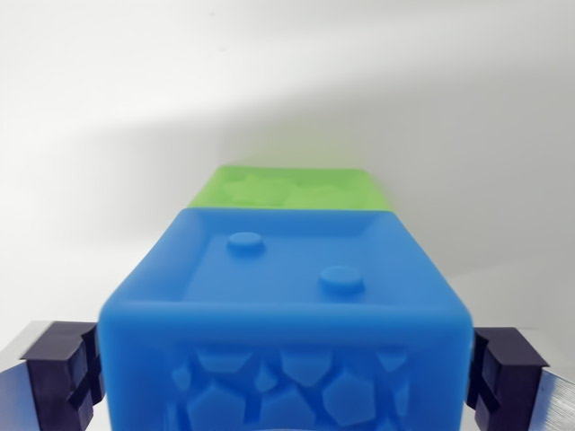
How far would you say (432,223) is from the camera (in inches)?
6.80

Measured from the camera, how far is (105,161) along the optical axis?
16.7 centimetres

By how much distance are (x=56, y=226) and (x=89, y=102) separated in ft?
0.16

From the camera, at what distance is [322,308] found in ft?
0.24

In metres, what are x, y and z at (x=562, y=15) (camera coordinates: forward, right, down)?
(0.152, 0.089, -0.067)

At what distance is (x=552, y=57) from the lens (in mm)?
156

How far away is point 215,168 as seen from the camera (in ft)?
0.55

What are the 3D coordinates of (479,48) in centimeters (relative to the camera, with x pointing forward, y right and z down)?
(15.5, 6.3, -5.7)

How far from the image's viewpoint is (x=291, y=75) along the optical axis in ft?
0.52

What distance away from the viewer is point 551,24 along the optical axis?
153mm

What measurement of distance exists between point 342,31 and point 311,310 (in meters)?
0.11

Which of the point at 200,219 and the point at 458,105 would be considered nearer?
the point at 200,219

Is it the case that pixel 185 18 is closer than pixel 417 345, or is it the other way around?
pixel 417 345

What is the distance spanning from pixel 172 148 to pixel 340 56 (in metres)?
0.07

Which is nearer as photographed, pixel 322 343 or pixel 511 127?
pixel 322 343

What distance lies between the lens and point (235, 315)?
7.0 cm

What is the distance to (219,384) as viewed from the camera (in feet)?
0.24

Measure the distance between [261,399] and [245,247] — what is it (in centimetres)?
3.0

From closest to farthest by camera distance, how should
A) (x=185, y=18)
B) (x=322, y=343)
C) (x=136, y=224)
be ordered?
(x=322, y=343) < (x=185, y=18) < (x=136, y=224)

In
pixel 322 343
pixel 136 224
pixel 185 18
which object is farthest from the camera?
pixel 136 224

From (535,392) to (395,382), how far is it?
4.2 centimetres

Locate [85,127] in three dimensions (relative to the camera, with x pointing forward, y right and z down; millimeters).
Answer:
(164, -75, -32)

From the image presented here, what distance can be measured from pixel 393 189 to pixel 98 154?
10.9cm
